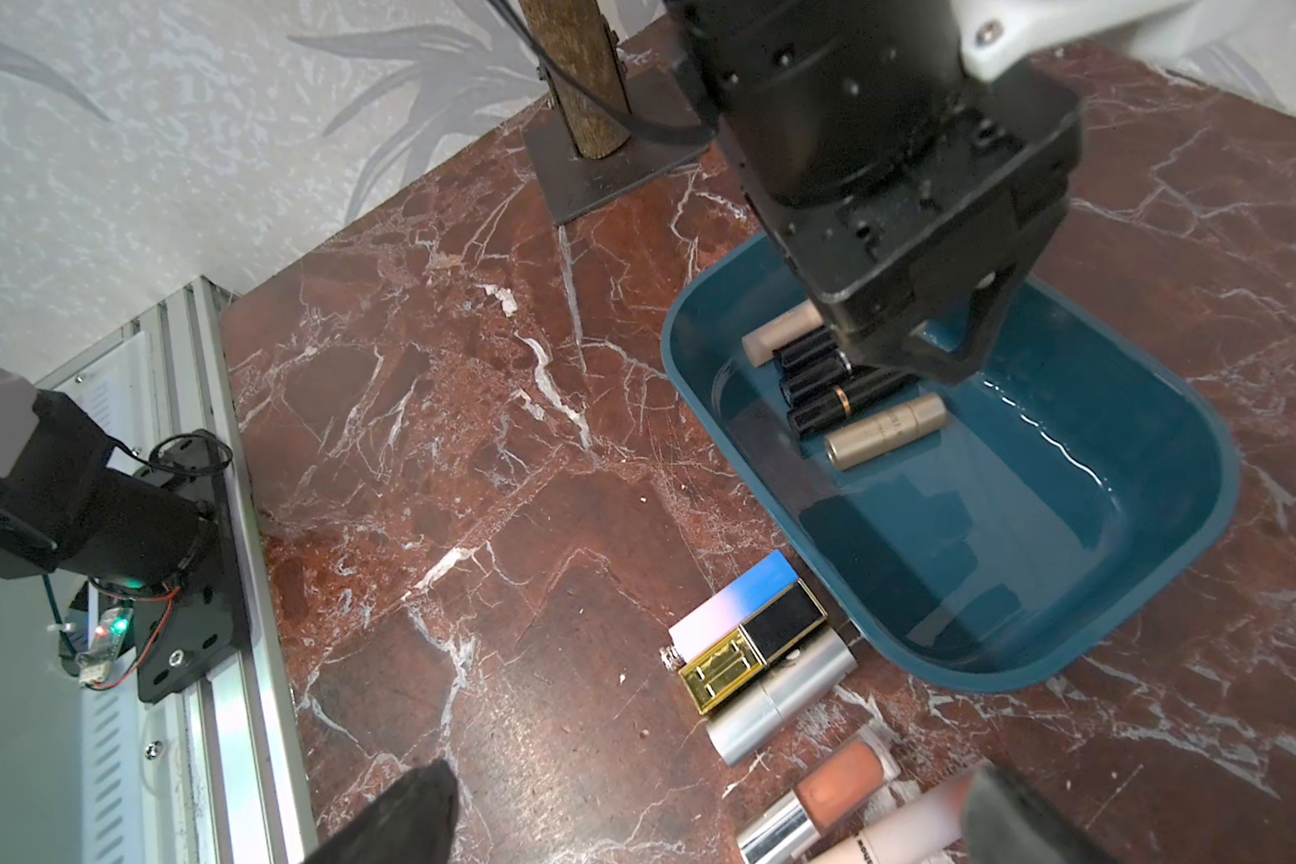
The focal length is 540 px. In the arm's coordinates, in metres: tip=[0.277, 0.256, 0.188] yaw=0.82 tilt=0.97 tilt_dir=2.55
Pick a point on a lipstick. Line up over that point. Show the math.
Lipstick: at (859, 768)
Spot straight below the gripper: (790, 792)
Gap right in the picture ≈ 0.030 m
Gap up in the picture ≈ 0.009 m
Picture right, in the arm's axes = (cos(yaw), sin(yaw)) = (cos(0.82), sin(0.82)) = (0.682, 0.731)
Picture up, in the arm's axes = (-sin(yaw), cos(yaw)) = (-0.731, 0.682)
Move = gap right · picture right + gap up · picture up = 0.030 · (0.682, 0.731) + 0.009 · (-0.731, 0.682) = (0.014, 0.028) m
New position = tip + move = (0.277, 0.256) + (0.014, 0.028) = (0.291, 0.284) m
Length of the move = √(0.014² + 0.028²) = 0.031 m
Already lined up (within 0.02 m)? 0.031 ≥ 0.02, so no
